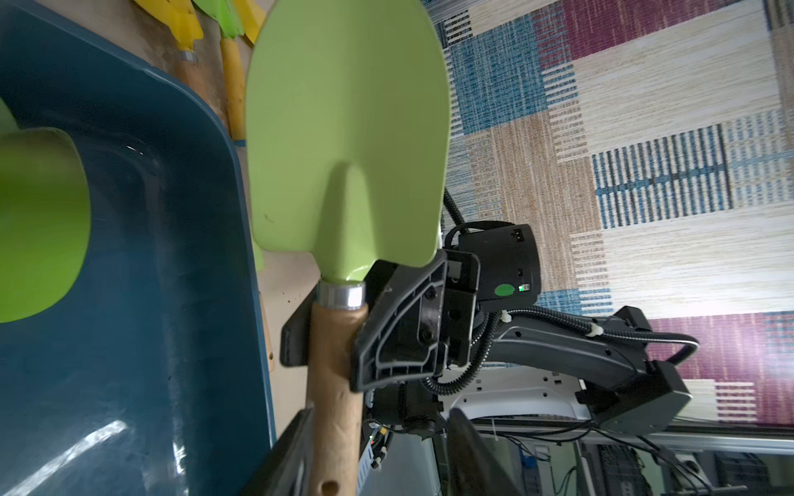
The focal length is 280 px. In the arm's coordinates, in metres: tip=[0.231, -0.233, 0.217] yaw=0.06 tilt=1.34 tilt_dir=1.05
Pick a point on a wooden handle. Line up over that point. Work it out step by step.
Wooden handle: pixel (335, 324)
Where the gripper would land: (306, 397)
Error right in the image ≈ -0.007 m (measured parallel to the ground, though from here the point appears right of the landing spot)
Error up in the image ≈ 0.023 m
Image right, in the arm's axes = (cos(yaw), sin(yaw)) = (cos(0.06), sin(0.06)) = (0.998, 0.060)
Image up, in the arm's axes = (-sin(yaw), cos(yaw)) = (-0.060, 0.998)
Move = error right · image right + error up · image up = -0.007 · (0.998, 0.060) + 0.023 · (-0.060, 0.998) = (-0.008, 0.023) m
Goal = tip + move = (0.231, -0.233) + (-0.008, 0.023) = (0.223, -0.210) m
Length of the move = √((-0.008)² + 0.023²) = 0.024 m
Lined up to begin with (within 0.02 m)? 0.024 ≥ 0.02, so no
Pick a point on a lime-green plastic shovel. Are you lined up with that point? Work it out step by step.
Lime-green plastic shovel: pixel (348, 95)
Where the gripper would land: (306, 397)
Error right in the image ≈ -0.048 m (measured parallel to the ground, though from here the point appears right of the landing spot)
Error up in the image ≈ 0.083 m
Image right, in the arm's axes = (cos(yaw), sin(yaw)) = (cos(0.06), sin(0.06)) = (0.998, 0.060)
Image up, in the arm's axes = (-sin(yaw), cos(yaw)) = (-0.060, 0.998)
Move = error right · image right + error up · image up = -0.048 · (0.998, 0.060) + 0.083 · (-0.060, 0.998) = (-0.053, 0.080) m
Goal = tip + move = (0.231, -0.233) + (-0.053, 0.080) = (0.178, -0.153) m
Length of the move = √((-0.053)² + 0.080²) = 0.096 m
Lined up (within 0.02 m)? 0.096 ≥ 0.02, so no
